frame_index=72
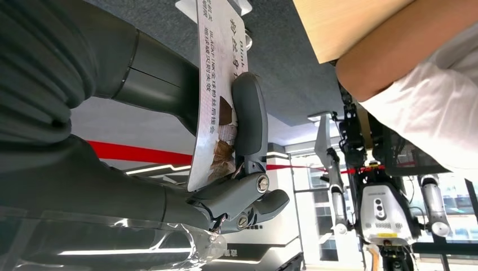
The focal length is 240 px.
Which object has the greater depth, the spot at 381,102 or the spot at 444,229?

The spot at 444,229.

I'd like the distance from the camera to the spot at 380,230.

Approximately 1.60 meters.

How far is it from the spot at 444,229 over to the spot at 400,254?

Approximately 0.32 meters.

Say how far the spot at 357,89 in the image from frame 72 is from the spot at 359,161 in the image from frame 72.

Approximately 1.62 meters.

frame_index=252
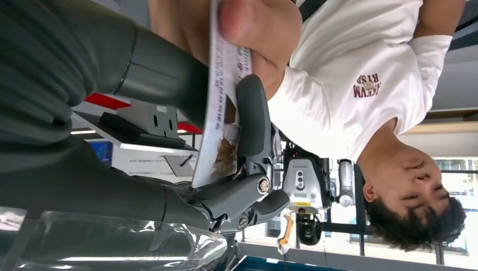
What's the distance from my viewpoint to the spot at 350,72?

Approximately 0.60 meters.

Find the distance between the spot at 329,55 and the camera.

Approximately 0.63 meters.

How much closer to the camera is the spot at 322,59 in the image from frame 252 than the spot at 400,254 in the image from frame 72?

0.98 meters.

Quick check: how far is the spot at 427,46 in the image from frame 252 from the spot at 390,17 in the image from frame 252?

Approximately 0.17 meters.

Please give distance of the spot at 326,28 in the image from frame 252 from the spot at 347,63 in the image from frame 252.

Approximately 0.12 meters.

